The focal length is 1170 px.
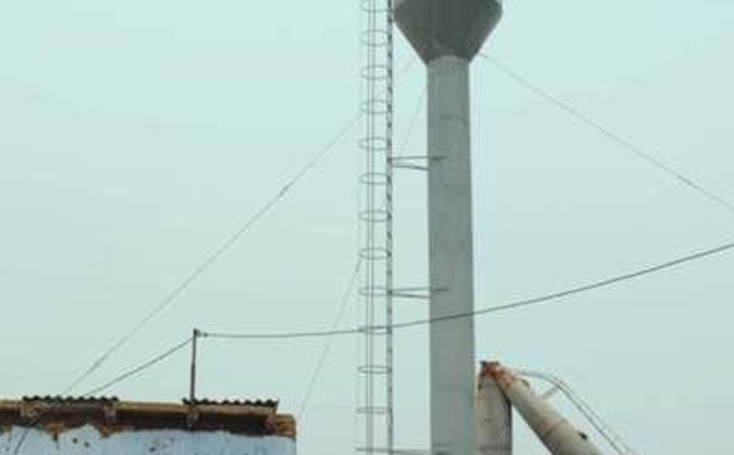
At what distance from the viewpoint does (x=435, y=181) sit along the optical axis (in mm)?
20103

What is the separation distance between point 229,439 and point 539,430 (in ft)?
19.3

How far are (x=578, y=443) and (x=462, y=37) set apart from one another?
24.9 ft

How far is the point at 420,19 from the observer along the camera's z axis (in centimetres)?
2048

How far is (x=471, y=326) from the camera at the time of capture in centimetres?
1954

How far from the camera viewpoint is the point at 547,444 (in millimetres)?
21455

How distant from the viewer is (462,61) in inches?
812

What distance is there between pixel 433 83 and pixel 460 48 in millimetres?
774

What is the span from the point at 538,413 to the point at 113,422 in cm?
773

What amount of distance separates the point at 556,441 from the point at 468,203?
487 centimetres

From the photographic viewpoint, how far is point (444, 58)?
67.5 feet

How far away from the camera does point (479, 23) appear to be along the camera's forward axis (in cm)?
2043

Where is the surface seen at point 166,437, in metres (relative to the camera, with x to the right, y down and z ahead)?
(-3.35, 3.51, 19.53)

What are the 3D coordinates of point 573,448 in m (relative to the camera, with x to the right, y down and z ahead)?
(3.75, 4.01, 21.17)

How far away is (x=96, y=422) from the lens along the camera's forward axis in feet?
63.6

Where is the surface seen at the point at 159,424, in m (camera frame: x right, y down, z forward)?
(-3.49, 3.30, 19.61)

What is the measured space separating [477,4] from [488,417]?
7725 mm

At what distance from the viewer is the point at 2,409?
63.1 ft
